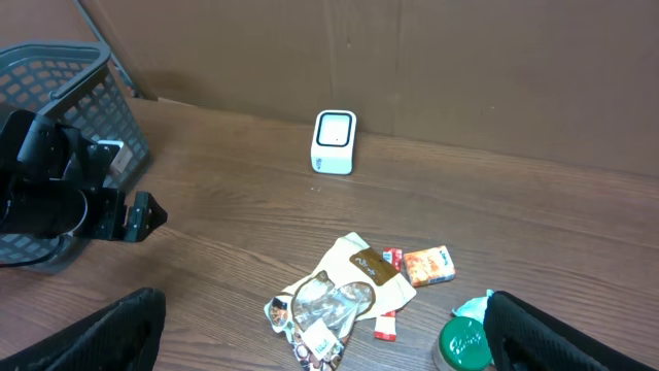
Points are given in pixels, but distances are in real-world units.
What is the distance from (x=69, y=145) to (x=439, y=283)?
0.550 meters

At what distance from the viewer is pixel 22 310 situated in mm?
628

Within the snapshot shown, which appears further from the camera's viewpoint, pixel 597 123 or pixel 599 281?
pixel 597 123

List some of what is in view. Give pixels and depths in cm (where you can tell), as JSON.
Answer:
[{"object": "green-lidded jar", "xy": [465, 345], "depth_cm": 42.4}, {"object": "grey mesh basket", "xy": [62, 83]}, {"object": "white scanner", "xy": [334, 143], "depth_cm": 71.4}, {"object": "crumpled cream snack bag", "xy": [340, 299], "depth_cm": 54.1}, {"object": "orange box", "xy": [426, 265], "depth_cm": 55.8}]

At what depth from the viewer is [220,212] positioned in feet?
2.354

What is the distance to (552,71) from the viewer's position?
0.561 m

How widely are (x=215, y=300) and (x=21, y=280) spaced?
0.428 m

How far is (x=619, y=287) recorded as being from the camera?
0.524 m

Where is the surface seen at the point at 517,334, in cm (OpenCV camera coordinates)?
(4.5, 3.6, 7.9)

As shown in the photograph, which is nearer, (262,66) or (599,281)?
(599,281)

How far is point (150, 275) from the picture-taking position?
0.641 meters

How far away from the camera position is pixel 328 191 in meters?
0.720

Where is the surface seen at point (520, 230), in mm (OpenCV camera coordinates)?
(355, 85, 607)

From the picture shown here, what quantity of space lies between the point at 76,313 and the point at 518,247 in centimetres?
81.0

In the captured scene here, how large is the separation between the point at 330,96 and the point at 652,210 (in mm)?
660

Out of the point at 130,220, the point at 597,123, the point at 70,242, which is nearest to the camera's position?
the point at 130,220

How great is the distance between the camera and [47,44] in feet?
2.262

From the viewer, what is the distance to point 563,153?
2.186ft
